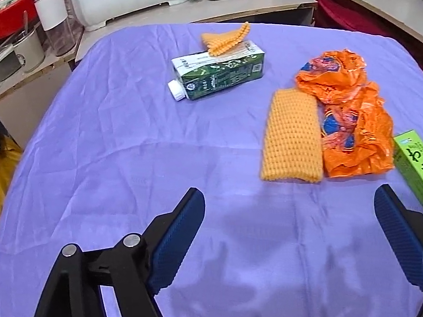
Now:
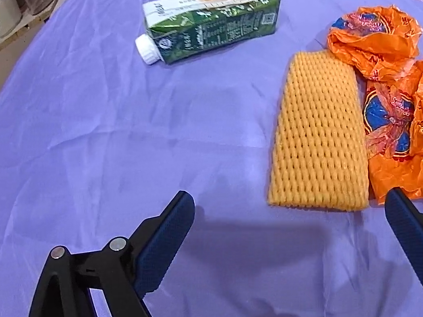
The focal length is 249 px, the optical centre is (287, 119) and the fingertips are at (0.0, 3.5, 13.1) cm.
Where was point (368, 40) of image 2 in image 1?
[322, 78]
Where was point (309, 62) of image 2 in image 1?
[285, 95]
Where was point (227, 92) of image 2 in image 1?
[232, 117]
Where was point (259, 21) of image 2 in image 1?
[251, 69]
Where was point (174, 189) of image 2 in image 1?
[202, 175]
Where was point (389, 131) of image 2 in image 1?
[340, 135]
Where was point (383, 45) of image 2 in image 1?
[333, 80]
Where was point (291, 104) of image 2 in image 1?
[273, 122]
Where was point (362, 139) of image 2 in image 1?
[318, 140]
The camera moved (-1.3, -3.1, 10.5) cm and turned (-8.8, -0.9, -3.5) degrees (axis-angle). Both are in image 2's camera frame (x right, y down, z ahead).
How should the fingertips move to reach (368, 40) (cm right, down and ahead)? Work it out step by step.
Same point in image 1: (322, 78)
Lens distortion: too large to triangulate
Estimated depth ≈ 18.7 cm
Right of the camera ≈ 6.5 cm
Down from the camera ≈ -6.4 cm
From the fingertips = (right, down, depth) - fingertips = (6.5, -6.4, 18.7) - (0.0, 3.5, 13.1) = (6.5, -9.9, 5.6) cm
Between the fingers? no
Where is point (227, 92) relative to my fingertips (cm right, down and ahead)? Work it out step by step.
Same point in image 1: (232, 117)
Lens distortion: small
Corrected for the turn = (232, 117) rotated by (8.8, 0.9, 3.5) degrees = (237, 75)
Parallax in y = 75 - 92 = -17 px
Pixels from centre = 75 - 119 = -44 px
Depth = (focal length * move down - pixels from centre * move ahead) / parallax = (249 * (-3.1) - (-44) * 10.5) / (-17) = (-771.9 - (-462)) / (-17) = -309.9 / (-17) = 18.2 cm
Right of the camera = (x - centre x) * depth / focal length = (227 - 287) * 18.2 / 249 = -4.4 cm
Down from the camera = (y - centre y) * depth / focal length = (92 - 119) * 18.2 / 249 = -2.0 cm
From the fingertips = (right, down, depth) - fingertips = (-4.4, -2.0, 18.2) - (0.0, 3.5, 13.1) = (-4.4, -5.5, 5.1) cm
Between the fingers? no
